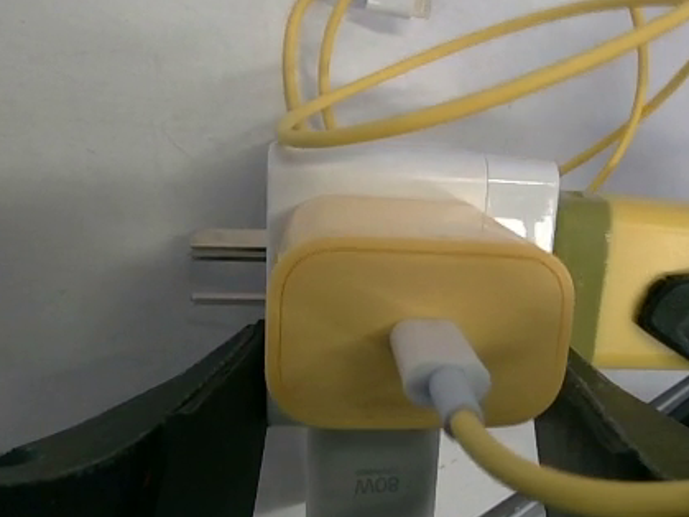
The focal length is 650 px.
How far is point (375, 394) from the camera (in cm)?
10.2
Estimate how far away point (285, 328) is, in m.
0.098
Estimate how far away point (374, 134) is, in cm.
12.8
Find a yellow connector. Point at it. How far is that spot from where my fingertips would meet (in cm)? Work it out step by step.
Where the fingertips would meet: pixel (407, 344), depth ≈ 14.9 cm
Yellow connector: pixel (620, 242), depth ≈ 14.9 cm
Ahead = object depth - fingertip depth = 14.9 - 14.9 = 0.0 cm
Right of the fingertips ≈ 4.9 cm
Down from the fingertips ≈ -2.3 cm
Distance = sqrt(ahead^2 + right^2 + down^2) = sqrt(0.0^2 + 4.9^2 + (-2.3)^2) = 5.4 cm
